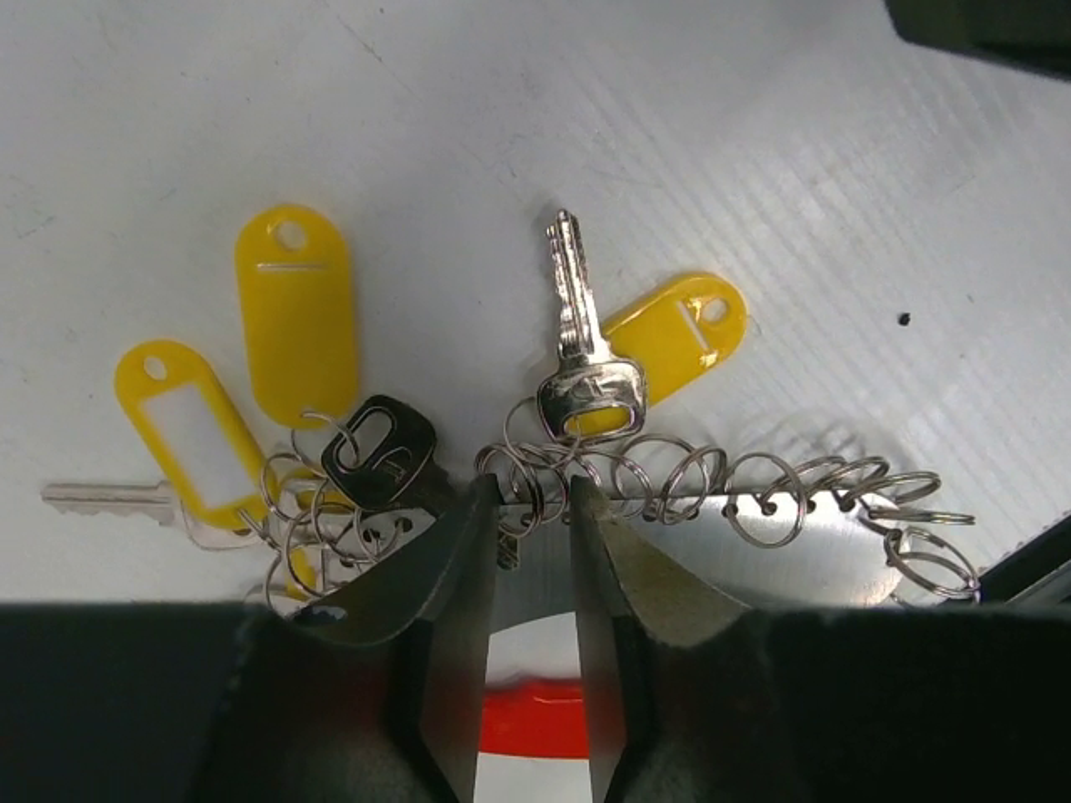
At its longest, the yellow tag at column 292, row 258 measures roughly 47 mm.
To fit around the yellow tag at column 292, row 258, the fingers should spread 23 mm.
By my estimate, the yellow tag at column 292, row 258 is 132 mm from the camera.
